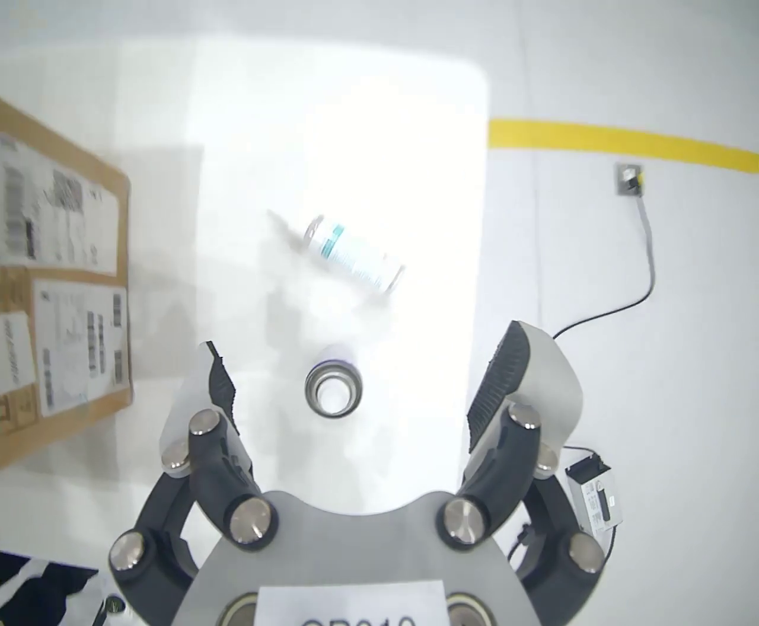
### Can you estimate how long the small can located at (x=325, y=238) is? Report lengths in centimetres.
9.3 centimetres

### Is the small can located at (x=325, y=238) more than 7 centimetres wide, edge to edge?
no

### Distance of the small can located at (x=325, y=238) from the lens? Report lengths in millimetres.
255 millimetres

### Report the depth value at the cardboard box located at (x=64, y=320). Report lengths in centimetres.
21.4 centimetres

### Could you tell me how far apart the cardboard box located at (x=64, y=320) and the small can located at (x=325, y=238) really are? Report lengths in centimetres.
21.9 centimetres

